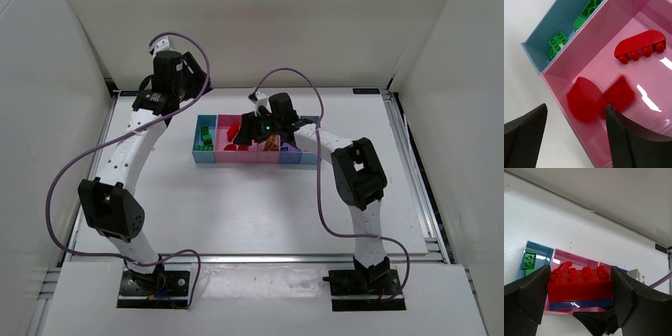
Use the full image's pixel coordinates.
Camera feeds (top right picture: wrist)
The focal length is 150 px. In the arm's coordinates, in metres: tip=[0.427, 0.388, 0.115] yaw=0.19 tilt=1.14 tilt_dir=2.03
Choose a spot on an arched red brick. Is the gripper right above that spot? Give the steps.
Arched red brick: at (641, 46)
Where the gripper would land: (591, 109)
Error right in the image ≈ 0.060 m
Error up in the image ≈ 0.079 m
Image right, in the arm's axes = (cos(yaw), sin(yaw)) = (cos(0.19), sin(0.19)) = (0.982, 0.189)
Image up, in the arm's axes = (-sin(yaw), cos(yaw)) = (-0.189, 0.982)
Move = error right × image right + error up × image up = 0.060 × (0.982, 0.189) + 0.079 × (-0.189, 0.982) = (0.044, 0.089) m
Target = tip + move = (0.427, 0.388) + (0.044, 0.089) = (0.471, 0.477) m
Distance to move = √(0.044² + 0.089²) = 0.099 m
Lined up (within 0.02 m)? 0.099 ≥ 0.02, so no
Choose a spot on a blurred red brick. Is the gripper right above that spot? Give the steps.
Blurred red brick: at (598, 98)
Where the gripper would land: (591, 109)
Error right in the image ≈ 0.004 m
Error up in the image ≈ 0.015 m
Image right, in the arm's axes = (cos(yaw), sin(yaw)) = (cos(0.19), sin(0.19)) = (0.982, 0.189)
Image up, in the arm's axes = (-sin(yaw), cos(yaw)) = (-0.189, 0.982)
Move = error right × image right + error up × image up = 0.004 × (0.982, 0.189) + 0.015 × (-0.189, 0.982) = (0.001, 0.015) m
Target = tip + move = (0.427, 0.388) + (0.001, 0.015) = (0.428, 0.403) m
Distance to move = √(0.001² + 0.015²) = 0.015 m
Lined up (within 0.02 m)? 0.015 < 0.02, so yes
